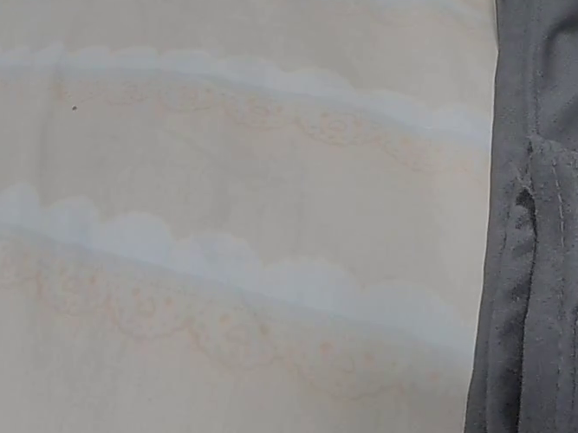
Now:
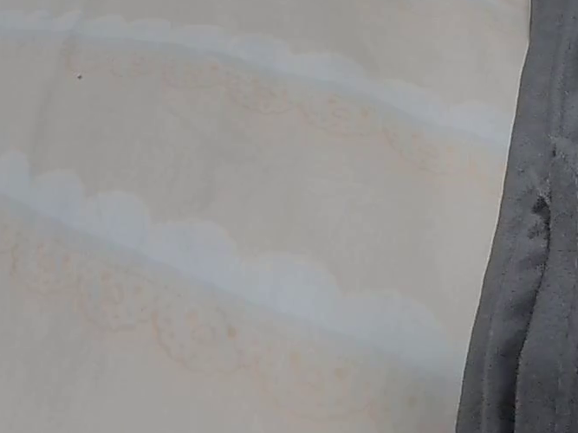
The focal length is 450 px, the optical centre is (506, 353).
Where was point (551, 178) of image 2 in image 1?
[531, 171]
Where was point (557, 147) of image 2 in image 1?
[534, 143]
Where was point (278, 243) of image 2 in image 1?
[296, 248]
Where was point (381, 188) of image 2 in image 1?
[382, 191]
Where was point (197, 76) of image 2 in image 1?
[192, 99]
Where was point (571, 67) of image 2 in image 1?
[539, 67]
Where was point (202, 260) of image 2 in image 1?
[227, 268]
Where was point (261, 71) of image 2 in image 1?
[254, 90]
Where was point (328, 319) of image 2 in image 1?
[351, 310]
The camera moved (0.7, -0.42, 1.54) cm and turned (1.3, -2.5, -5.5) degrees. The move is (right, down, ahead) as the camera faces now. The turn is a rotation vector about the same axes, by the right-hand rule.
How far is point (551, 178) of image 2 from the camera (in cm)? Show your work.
In image 1: (531, 171)
Lens distortion: too large to triangulate
Estimated depth ≈ 12.4 cm
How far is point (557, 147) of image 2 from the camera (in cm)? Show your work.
In image 1: (534, 143)
Lens distortion: too large to triangulate
Estimated depth ≈ 12.8 cm
